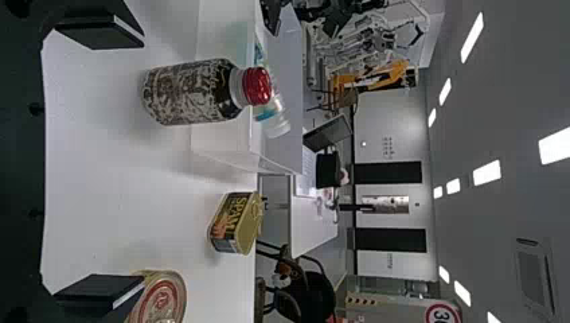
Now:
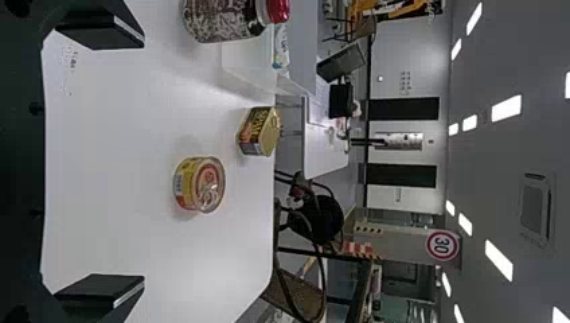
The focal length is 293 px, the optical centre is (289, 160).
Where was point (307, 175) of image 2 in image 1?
[294, 253]
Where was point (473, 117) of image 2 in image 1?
[456, 181]
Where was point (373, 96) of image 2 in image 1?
[357, 160]
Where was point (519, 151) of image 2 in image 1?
[507, 215]
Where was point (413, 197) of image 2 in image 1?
[405, 262]
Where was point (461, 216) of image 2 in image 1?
[457, 283]
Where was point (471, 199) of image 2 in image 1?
[465, 266]
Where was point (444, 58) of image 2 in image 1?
[422, 125]
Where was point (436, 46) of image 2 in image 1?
[413, 115]
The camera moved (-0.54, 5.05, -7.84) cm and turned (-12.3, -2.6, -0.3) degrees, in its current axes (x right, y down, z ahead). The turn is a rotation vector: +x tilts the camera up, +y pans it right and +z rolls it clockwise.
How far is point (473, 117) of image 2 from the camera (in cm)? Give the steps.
Match in image 1: (456, 181)
Lens distortion: small
With the camera's turn undone = (456, 181) rotated by (12.3, 2.6, 0.3) degrees = (476, 118)
Parallax in x = 476 − 473 = 3 px, too small to triangulate
Estimated depth ≈ 606.8 cm
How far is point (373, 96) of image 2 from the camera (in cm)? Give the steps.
Match in image 1: (357, 160)
Lens distortion: small
With the camera's turn undone = (357, 160) rotated by (12.3, 2.6, 0.3) degrees = (373, 96)
Parallax in x = 373 − 373 = 0 px, too small to triangulate
Estimated depth ≈ 848.9 cm
